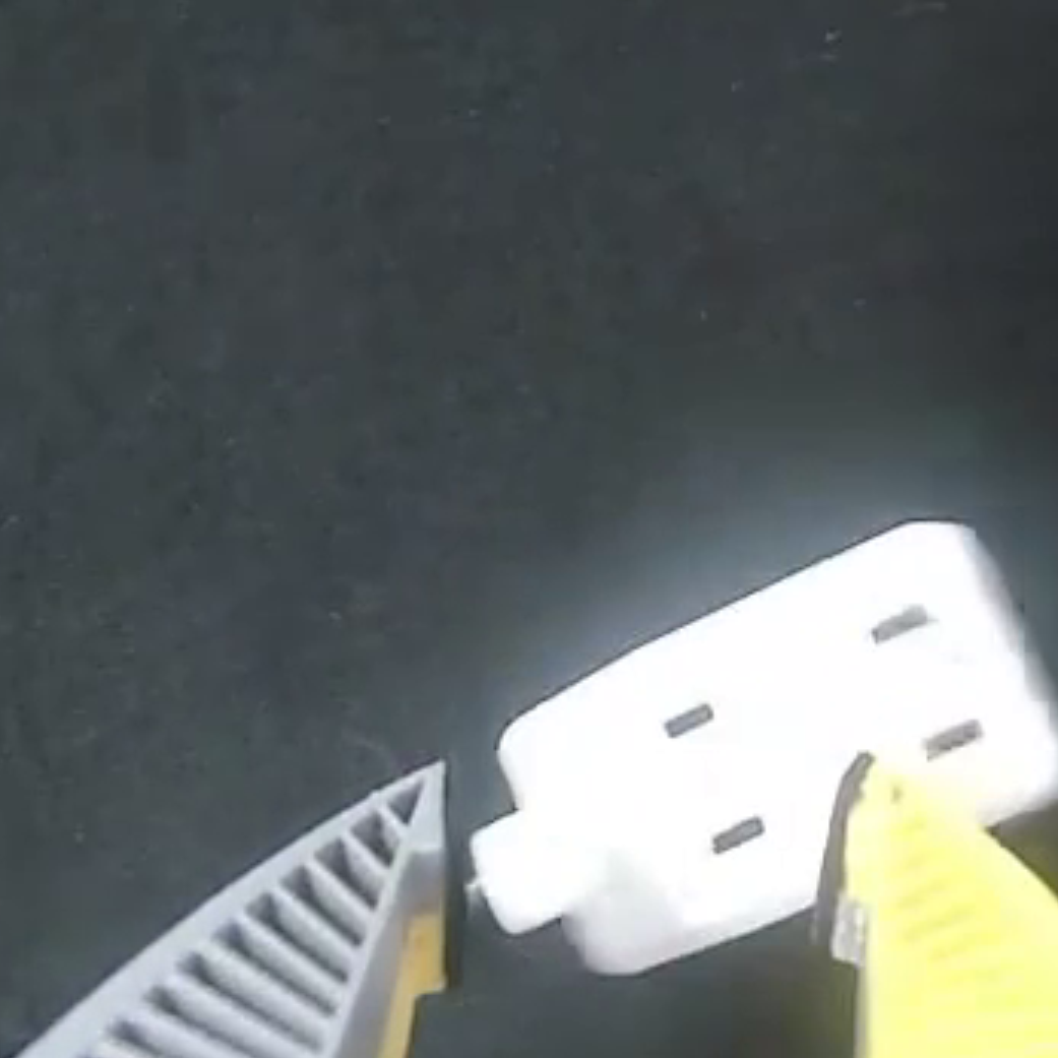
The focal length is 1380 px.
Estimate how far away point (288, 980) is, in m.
0.10
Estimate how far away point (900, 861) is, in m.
0.11
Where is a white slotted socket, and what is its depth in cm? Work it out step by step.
Position in the image: (672, 779)
Edges: (480, 878), (1023, 644)
Span in pixels = √((1023 - 480)² + (878 - 644)²) = 591 px
Actual span ≈ 6.0 cm
Depth = focal length × actual span / span in pixels = 1380 × 6.0 / 591 = 14.0 cm
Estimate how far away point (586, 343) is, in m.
0.17
